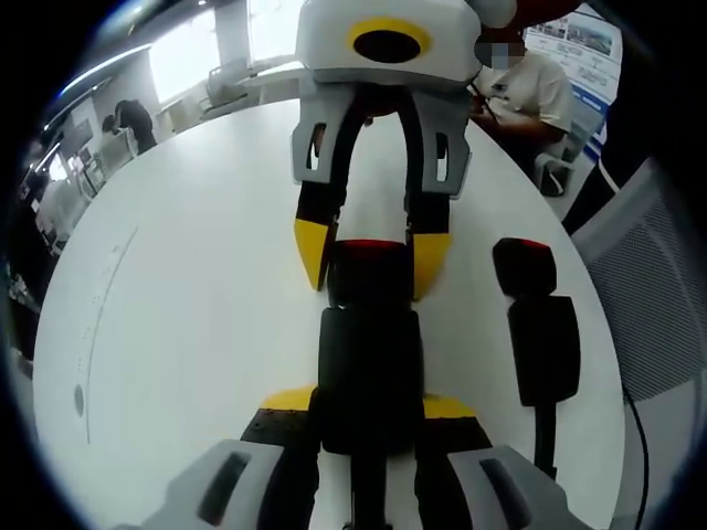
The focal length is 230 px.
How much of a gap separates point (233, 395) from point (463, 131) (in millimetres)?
206

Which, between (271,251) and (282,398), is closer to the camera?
(282,398)

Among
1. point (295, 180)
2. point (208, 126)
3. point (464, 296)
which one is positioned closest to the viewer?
point (295, 180)

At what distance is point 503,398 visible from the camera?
0.12 metres

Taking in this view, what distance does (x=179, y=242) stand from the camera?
0.608 ft

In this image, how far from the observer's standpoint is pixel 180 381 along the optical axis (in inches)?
4.66

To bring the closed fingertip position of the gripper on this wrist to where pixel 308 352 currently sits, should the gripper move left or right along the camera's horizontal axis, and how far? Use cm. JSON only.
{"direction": "left", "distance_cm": 3.7}

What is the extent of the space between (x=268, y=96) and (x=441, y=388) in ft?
7.19

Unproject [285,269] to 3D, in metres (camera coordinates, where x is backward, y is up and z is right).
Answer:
(-0.167, 0.009, -0.058)

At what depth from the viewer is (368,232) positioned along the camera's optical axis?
18.7 centimetres

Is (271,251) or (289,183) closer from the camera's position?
(271,251)

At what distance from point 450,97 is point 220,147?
38.9 centimetres

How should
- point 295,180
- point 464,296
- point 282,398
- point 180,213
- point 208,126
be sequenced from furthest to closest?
point 208,126 → point 180,213 → point 464,296 → point 295,180 → point 282,398

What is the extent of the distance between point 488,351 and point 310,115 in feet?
0.60

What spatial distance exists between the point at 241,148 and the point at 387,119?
0.25m

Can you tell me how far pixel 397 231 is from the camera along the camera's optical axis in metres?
0.19

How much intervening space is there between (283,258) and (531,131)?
0.97 metres

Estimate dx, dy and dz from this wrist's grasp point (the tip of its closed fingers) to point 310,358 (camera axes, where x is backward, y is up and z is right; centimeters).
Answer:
(-1.9, 1.3, -3.5)

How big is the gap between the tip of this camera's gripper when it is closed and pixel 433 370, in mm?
42

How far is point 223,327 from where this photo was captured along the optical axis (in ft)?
0.47

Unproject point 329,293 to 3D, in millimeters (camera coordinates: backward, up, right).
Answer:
(-143, -7, -21)

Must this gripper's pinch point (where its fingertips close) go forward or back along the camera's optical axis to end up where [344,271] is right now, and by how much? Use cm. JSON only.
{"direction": "forward", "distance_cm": 2.4}

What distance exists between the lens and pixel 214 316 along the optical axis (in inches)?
5.75

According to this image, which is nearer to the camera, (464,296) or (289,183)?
(464,296)

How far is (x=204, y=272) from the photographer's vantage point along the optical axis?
0.544 feet

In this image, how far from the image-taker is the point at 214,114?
1.48 m

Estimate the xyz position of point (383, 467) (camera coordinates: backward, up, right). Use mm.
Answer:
(-85, -88, 10)
